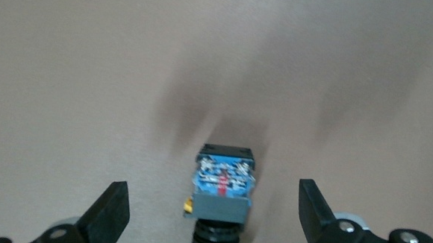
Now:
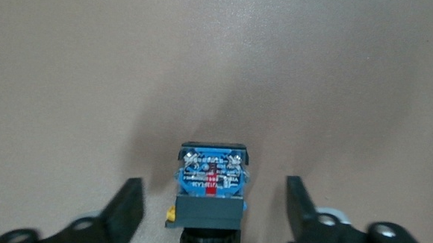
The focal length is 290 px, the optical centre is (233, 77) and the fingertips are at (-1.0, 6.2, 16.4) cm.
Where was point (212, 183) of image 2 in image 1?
[223, 185]
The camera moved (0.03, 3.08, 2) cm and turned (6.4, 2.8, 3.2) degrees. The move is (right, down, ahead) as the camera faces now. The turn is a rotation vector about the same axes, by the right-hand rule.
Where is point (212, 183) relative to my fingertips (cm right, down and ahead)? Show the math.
Match in image 1: (223, 185)
Lens distortion: small
Without the rotation = (223, 185) rotated by (-6.4, -2.8, -3.2) degrees = (215, 225)
Disparity in y = 225 - 183 = 42 px
Pixels from centre = 225 - 77 = 148 px
Depth = (focal length * move down - pixels from centre * move ahead) / disparity = (290 * 3.08 - 148 * 2) / 42 = (893.2 - 296) / 42 = 597.2 / 42 = 14.2 cm
Right of the camera = (x - centre x) * depth / focal length = (212 - 233) * 14.2 / 290 = -1.0 cm
Down from the camera = (y - centre y) * depth / focal length = (183 - 77) * 14.2 / 290 = 5.2 cm
From the fingertips = (right, down, depth) - fingertips = (-1.0, 5.2, 14.2) - (-1.0, 6.2, 16.4) = (0.0, -1.0, -2.2) cm
Would the fingertips close on that exact spot? maybe
